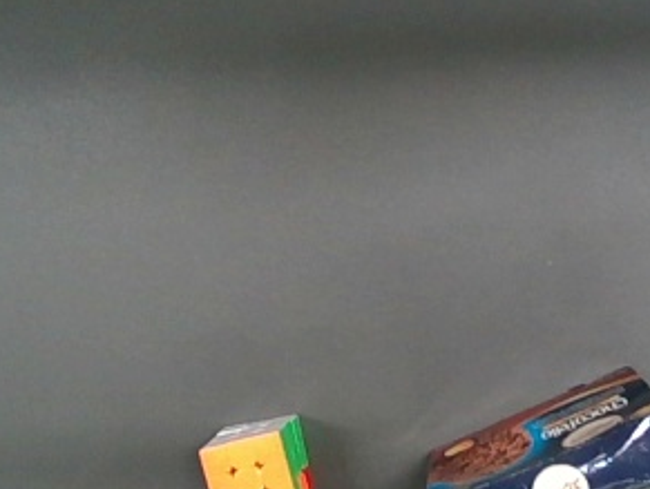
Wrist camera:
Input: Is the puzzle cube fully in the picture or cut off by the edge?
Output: It is cut off by the bottom edge of the picture.
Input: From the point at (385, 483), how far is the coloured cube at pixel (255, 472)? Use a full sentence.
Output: A straight line from the point at (385, 483) to the coloured cube at pixel (255, 472) would be 10.8 cm long.
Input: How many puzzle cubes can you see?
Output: Just one
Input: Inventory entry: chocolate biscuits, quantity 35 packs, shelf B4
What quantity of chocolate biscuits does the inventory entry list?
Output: 35 packs
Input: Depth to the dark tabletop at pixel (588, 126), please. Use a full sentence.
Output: The picture puts the dark tabletop at pixel (588, 126) at a depth of 59.6 cm.
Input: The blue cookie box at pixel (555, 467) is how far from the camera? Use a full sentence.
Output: The depth of the blue cookie box at pixel (555, 467) is 49.8 cm.
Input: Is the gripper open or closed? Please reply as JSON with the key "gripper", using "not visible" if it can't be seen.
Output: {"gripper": "not visible"}
